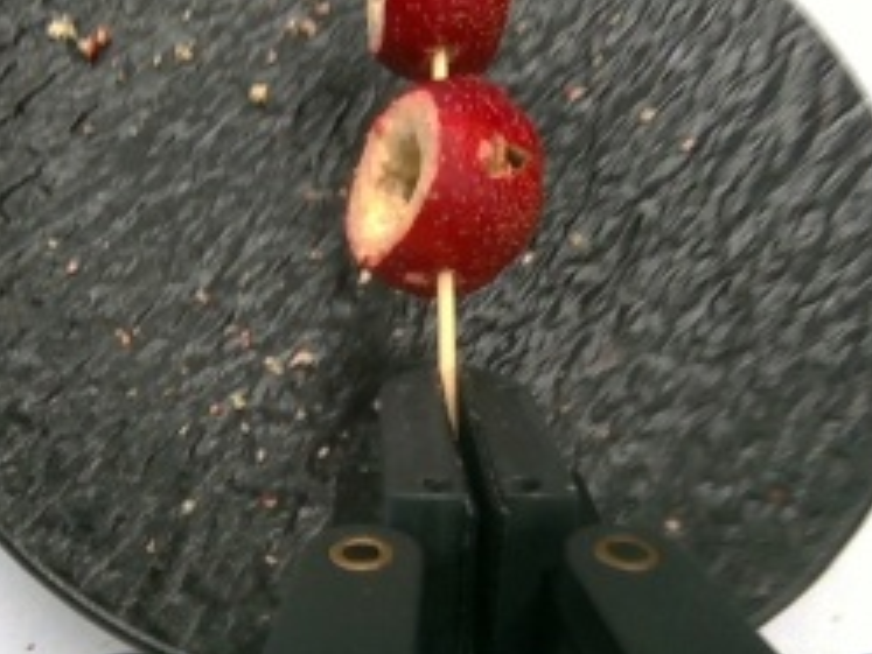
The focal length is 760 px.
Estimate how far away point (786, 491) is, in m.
0.137
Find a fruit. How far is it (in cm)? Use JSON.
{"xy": [446, 187], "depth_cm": 9.8}
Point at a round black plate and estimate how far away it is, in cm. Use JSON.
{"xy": [145, 344], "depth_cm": 14.4}
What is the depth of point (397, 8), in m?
0.117
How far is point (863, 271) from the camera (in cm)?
15.7
